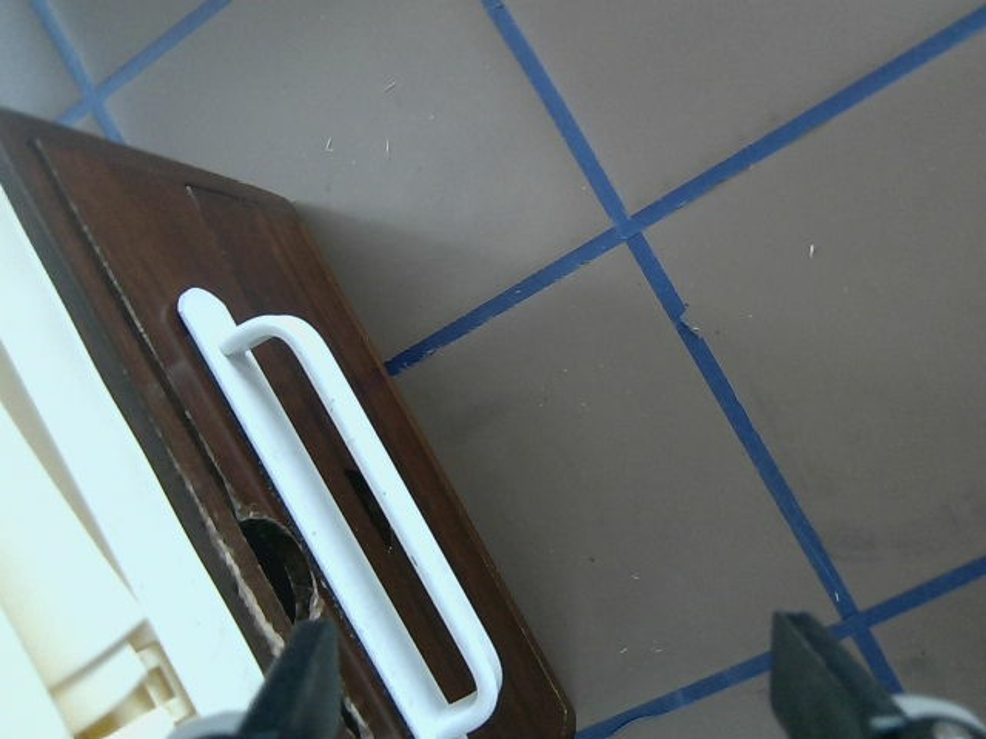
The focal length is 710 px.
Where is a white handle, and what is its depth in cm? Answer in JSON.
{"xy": [224, 342], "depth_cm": 25.5}
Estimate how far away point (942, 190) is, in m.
0.353
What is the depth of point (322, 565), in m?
0.249
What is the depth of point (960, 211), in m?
0.353
